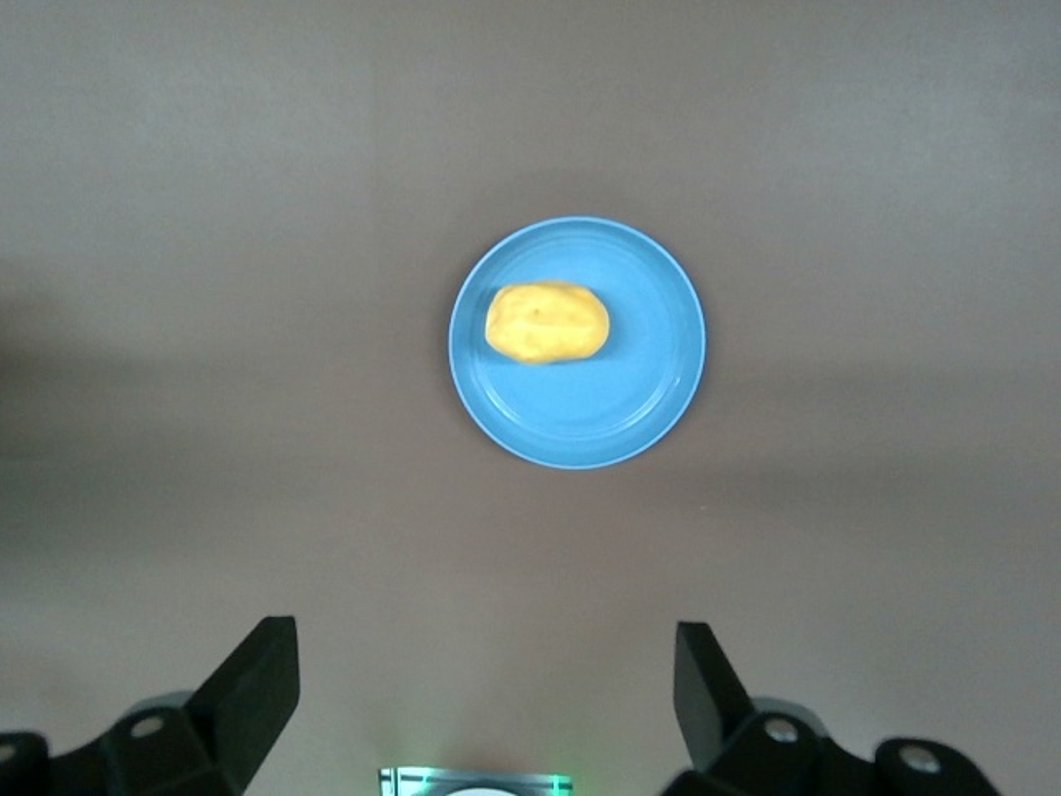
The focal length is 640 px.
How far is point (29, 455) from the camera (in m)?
0.563
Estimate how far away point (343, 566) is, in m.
0.584
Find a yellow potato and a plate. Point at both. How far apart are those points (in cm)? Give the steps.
Yellow potato: pixel (539, 322), depth ≈ 46.1 cm
Plate: pixel (584, 413), depth ≈ 53.4 cm
Offset in the image plane ≈ 7.7 cm
Depth offset = 53.4 − 46.1 = 7.3 cm
Distance = √(offset in the image plane² + depth offset²) = √(7.7² + 7.3²) = 10.6 cm
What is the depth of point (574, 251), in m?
0.496
